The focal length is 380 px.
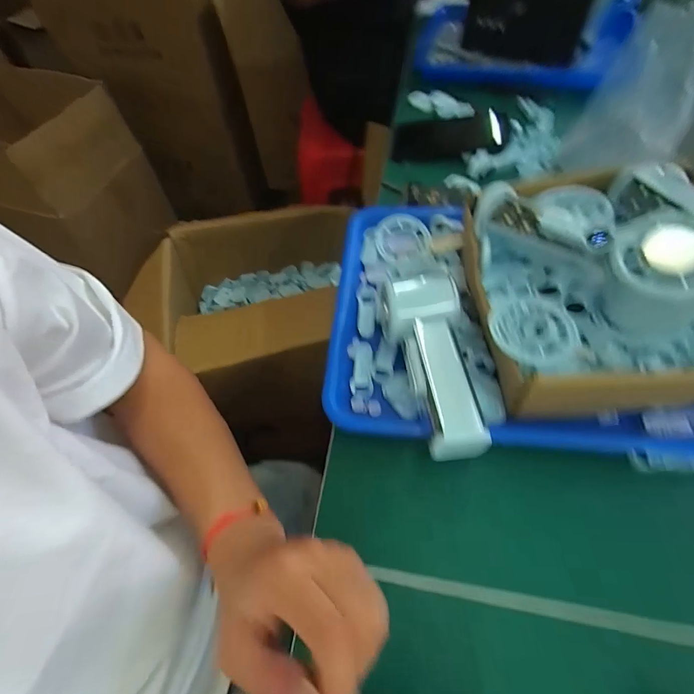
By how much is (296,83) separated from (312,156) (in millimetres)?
300

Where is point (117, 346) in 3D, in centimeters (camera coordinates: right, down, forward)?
(-15.5, -0.1, 25.6)

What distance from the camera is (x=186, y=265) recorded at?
79.0 centimetres

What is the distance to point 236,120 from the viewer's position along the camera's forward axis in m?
1.237

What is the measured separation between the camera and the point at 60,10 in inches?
44.13

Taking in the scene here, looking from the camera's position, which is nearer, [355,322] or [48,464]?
[48,464]

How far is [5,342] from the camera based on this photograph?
0.529ft

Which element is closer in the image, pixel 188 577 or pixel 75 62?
pixel 188 577

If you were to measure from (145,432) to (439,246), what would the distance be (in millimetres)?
320

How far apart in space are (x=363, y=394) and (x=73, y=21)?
1546 millimetres

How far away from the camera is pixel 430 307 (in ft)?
1.033

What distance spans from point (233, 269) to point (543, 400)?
721mm

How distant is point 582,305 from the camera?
26.9 cm

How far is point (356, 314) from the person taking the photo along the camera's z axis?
0.365 m

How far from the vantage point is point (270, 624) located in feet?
0.613

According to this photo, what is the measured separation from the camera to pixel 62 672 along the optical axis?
0.610 ft

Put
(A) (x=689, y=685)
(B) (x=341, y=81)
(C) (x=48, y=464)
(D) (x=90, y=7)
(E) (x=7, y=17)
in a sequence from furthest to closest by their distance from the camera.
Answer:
(E) (x=7, y=17) > (D) (x=90, y=7) > (B) (x=341, y=81) > (A) (x=689, y=685) > (C) (x=48, y=464)

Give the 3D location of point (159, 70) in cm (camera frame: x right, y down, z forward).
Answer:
(-58.0, -85.7, 117.0)

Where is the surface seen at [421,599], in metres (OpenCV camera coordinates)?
(0.057, 0.195, 0.291)

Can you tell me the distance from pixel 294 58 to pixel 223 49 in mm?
254

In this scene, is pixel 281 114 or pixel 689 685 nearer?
pixel 689 685

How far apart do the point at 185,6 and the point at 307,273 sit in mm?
791

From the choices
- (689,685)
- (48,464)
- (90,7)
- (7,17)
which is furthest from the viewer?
(7,17)
